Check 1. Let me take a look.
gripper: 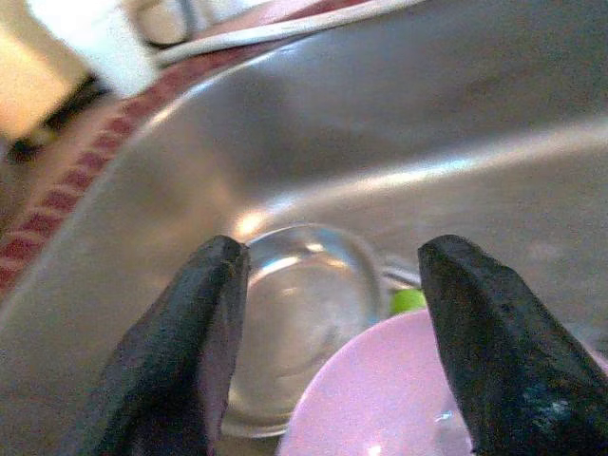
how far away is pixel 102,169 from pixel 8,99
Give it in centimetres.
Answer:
8.9
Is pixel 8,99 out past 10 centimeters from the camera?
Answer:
Yep
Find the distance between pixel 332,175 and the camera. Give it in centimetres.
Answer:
31.9
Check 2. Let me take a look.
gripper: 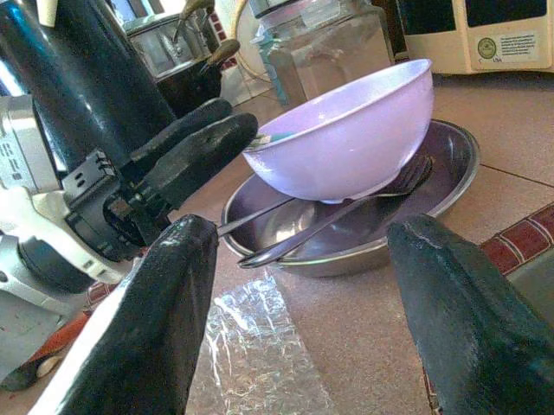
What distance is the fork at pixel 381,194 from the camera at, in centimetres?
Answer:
23.8
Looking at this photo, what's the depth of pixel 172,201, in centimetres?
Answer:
19.1
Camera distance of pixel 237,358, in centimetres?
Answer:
18.5
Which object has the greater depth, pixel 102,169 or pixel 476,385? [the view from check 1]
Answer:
pixel 102,169
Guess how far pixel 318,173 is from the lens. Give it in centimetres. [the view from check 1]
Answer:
32.0
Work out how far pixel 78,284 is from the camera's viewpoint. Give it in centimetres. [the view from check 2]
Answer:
19.0
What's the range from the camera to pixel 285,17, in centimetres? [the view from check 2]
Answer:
35.8
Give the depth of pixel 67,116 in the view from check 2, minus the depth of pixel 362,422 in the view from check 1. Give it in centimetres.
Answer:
19.7
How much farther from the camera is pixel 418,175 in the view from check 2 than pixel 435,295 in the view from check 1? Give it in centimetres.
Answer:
15.9
